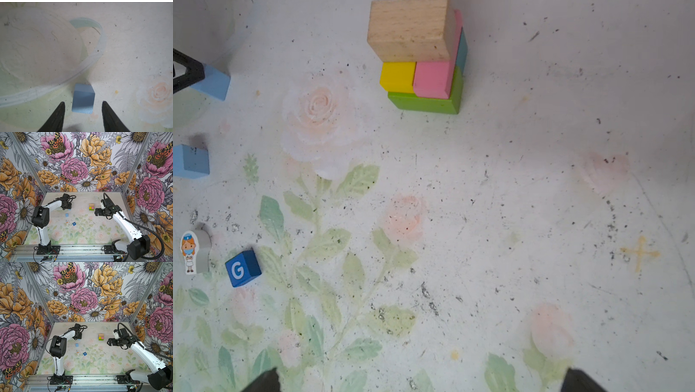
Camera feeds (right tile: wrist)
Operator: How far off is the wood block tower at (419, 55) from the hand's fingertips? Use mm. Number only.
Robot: 214
